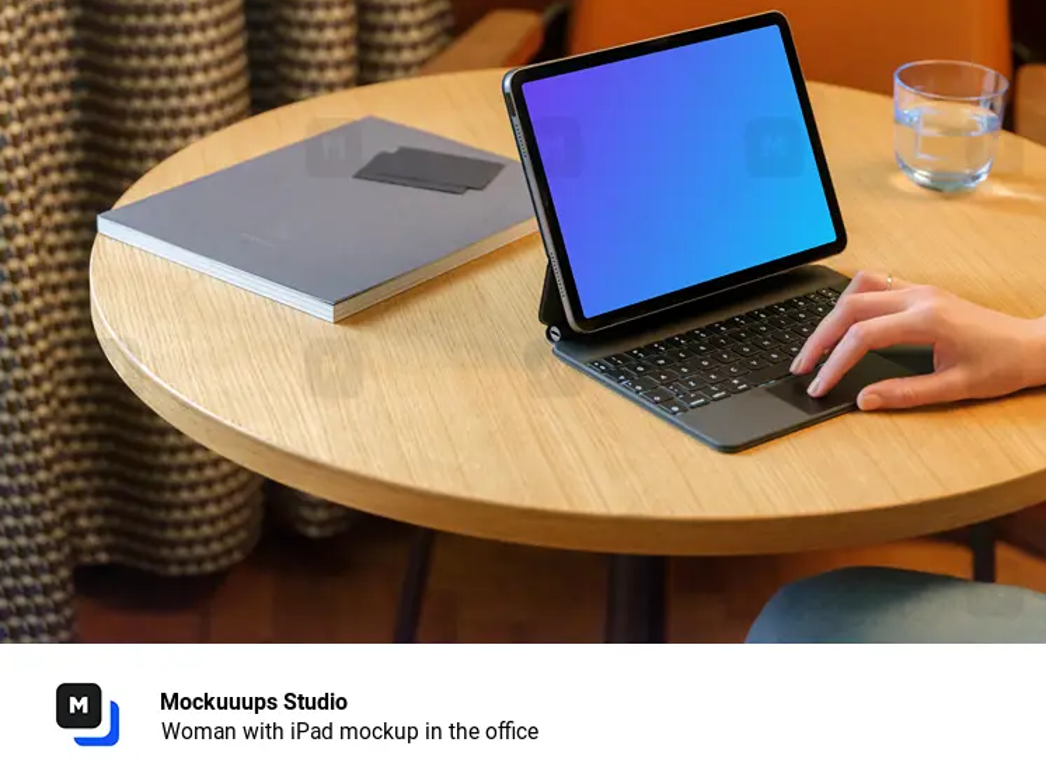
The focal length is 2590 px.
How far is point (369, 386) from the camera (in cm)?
168.3
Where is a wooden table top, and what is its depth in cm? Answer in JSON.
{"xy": [595, 450], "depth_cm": 162.8}
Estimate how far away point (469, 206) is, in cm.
189.5
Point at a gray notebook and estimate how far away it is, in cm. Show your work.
Position in the image: (337, 215)
Edges: (101, 232), (530, 202)
Size in the image = sqrt((530 - 101)**2 + (232 - 202)**2) = 430 px
Real size ~ 30.9 cm
Depth = focal length * real size / size in the image = 2590 * 30.9 / 430 = 186.1 cm
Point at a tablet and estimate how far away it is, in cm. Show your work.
Position in the image: (673, 170)
Edges: (536, 204), (816, 133)
Size in the image = sqrt((816 - 536)**2 + (204 - 133)**2) = 289 px
Real size ~ 19.8 cm
Depth = focal length * real size / size in the image = 2590 * 19.8 / 289 = 177.4 cm
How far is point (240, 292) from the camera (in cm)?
178.3
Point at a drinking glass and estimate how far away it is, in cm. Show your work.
Position in the image: (948, 122)
Edges: (942, 191), (952, 61)
Size in the image = sqrt((952 - 942)**2 + (191 - 61)**2) = 130 px
Real size ~ 10.0 cm
Depth = focal length * real size / size in the image = 2590 * 10.0 / 130 = 199.2 cm
